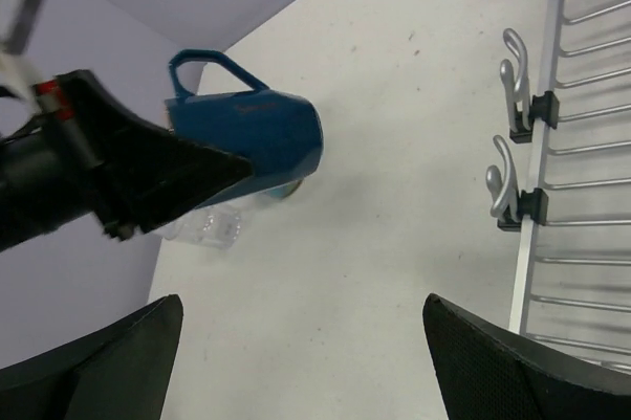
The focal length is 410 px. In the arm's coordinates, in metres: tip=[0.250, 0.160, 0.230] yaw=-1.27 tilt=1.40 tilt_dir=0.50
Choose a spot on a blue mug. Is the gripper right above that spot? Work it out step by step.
Blue mug: at (266, 126)
Where the gripper would land: (539, 359)
Offset right in the image: about -0.074 m
Offset up in the image: about 0.146 m
Image right, in the arm's axes = (cos(yaw), sin(yaw)) = (cos(-1.27), sin(-1.27)) = (0.296, -0.955)
Image up, in the arm's axes = (-sin(yaw), cos(yaw)) = (0.955, 0.296)
Move = offset right * image right + offset up * image up = -0.074 * (0.296, -0.955) + 0.146 * (0.955, 0.296) = (0.118, 0.114) m
Goal = tip + move = (0.250, 0.160) + (0.118, 0.114) = (0.368, 0.274) m
Distance to move = sqrt(0.118^2 + 0.114^2) = 0.164 m
Lined up (within 0.02 m)? 0.164 >= 0.02, so no
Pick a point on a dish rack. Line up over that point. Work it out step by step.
Dish rack: at (569, 215)
Where the gripper would land: (539, 359)
Offset right in the image: about 0.044 m
Offset up in the image: about 0.093 m
Image right, in the arm's axes = (cos(yaw), sin(yaw)) = (cos(-1.27), sin(-1.27)) = (0.296, -0.955)
Image up, in the arm's axes = (-sin(yaw), cos(yaw)) = (0.955, 0.296)
Move = offset right * image right + offset up * image up = 0.044 * (0.296, -0.955) + 0.093 * (0.955, 0.296) = (0.102, -0.014) m
Goal = tip + move = (0.250, 0.160) + (0.102, -0.014) = (0.352, 0.146) m
Distance to move = sqrt(0.102^2 + (-0.014)^2) = 0.103 m
Lined up to begin with (within 0.02 m)? 0.103 >= 0.02, so no
